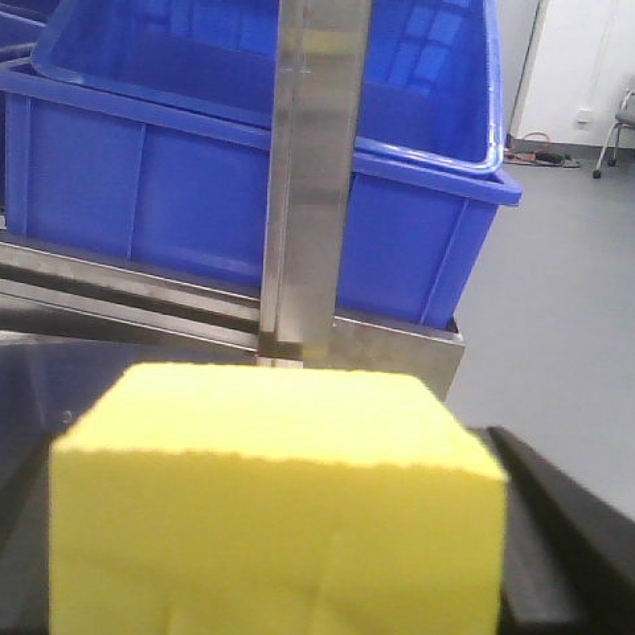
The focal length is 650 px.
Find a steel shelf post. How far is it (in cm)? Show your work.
Location: (310, 171)
Opposite edges: (269, 179), (349, 185)
Span in the image = sqrt((349 - 269)^2 + (185 - 179)^2) = 80 px
Actual span ≈ 6.2 cm
Distance from the camera = focal length * actual span / span in the image = 650 * 6.2 / 80 = 50.4 cm
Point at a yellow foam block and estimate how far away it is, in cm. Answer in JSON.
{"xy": [279, 528], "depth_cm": 7.4}
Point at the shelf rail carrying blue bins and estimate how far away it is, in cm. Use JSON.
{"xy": [220, 185], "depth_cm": 58.0}
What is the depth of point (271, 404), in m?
0.090
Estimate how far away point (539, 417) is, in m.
1.690
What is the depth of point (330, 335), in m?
0.550
